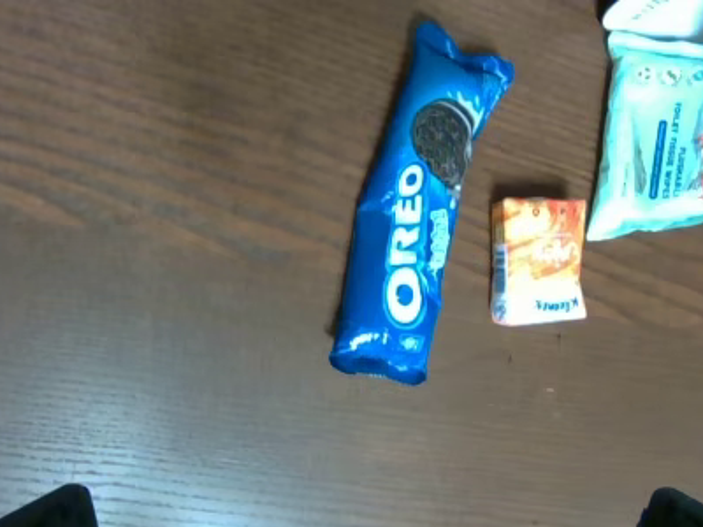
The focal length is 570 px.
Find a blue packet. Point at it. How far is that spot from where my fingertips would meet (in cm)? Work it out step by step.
Where the fingertips would meet: at (359, 519), depth ≈ 9.5 cm
Blue packet: at (459, 81), depth ≈ 31.2 cm
Forward = object depth − fingertip depth = 31.2 − 9.5 = 21.7 cm
Right of the fingertips ≈ 5.2 cm
Down from the fingertips ≈ -16.3 cm
Straight-line distance = √(forward² + right² + down²) = √(21.7² + 5.2² + (-16.3)²) = 27.6 cm
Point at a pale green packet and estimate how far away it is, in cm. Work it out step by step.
Pixel: (674, 78)
Opposite edges: (661, 229), (681, 43)
Span in pixels = √((681 − 661)² + (229 − 43)²) = 187 px
Physical span ≈ 12.2 cm
Depth = focal length × physical span ÷ span in pixels = 570 × 12.2 ÷ 187 = 37.2 cm
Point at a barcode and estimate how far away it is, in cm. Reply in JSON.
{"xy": [498, 248], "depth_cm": 33.8}
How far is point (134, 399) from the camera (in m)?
0.31
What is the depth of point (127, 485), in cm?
30.8
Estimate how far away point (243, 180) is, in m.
0.31
